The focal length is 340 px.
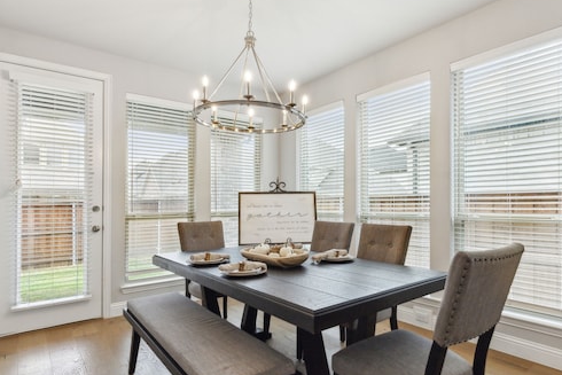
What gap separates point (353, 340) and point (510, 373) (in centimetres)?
125

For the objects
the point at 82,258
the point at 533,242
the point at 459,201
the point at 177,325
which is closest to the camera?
the point at 177,325

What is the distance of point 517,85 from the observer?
258 cm

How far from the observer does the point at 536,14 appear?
2497 mm

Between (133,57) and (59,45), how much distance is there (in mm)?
653

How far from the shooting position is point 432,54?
3.12 meters

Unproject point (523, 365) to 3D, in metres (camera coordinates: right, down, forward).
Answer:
(1.74, 1.27, 2.30)

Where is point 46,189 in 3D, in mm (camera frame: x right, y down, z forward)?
(-2196, 32, 3299)

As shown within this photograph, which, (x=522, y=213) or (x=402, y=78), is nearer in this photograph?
(x=522, y=213)

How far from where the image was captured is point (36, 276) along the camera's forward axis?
3.20m

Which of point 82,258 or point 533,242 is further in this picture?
point 82,258

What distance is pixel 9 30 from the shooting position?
3.22 metres

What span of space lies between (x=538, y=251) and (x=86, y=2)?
12.9ft

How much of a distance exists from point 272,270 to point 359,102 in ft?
7.90

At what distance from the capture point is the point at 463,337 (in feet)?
4.05

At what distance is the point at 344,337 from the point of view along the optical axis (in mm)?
2720

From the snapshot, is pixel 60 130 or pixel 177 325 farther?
pixel 60 130

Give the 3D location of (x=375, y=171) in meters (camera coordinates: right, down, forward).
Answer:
(1.02, -0.16, 3.64)

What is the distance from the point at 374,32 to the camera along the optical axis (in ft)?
10.5

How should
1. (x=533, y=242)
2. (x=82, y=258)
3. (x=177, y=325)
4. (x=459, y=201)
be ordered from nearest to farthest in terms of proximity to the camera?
1. (x=177, y=325)
2. (x=533, y=242)
3. (x=459, y=201)
4. (x=82, y=258)

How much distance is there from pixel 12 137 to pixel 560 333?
4645 millimetres

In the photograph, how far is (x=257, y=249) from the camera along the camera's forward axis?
2.39 m

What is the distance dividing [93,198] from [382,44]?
3267 mm
